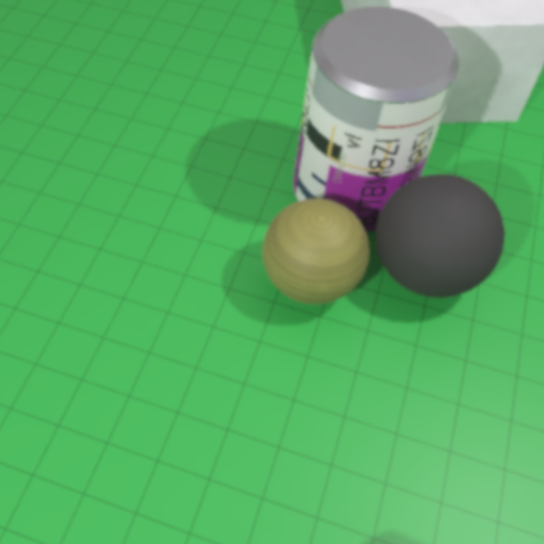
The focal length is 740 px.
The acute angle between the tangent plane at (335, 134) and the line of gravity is 0 degrees.
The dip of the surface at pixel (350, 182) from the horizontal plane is 90 degrees.
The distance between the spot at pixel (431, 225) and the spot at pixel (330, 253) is 52 mm.
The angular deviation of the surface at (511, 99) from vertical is 0 degrees.
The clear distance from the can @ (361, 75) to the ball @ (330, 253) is 11 mm.
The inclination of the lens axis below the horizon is 55 degrees.
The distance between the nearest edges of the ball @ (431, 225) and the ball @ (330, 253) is 6 mm.
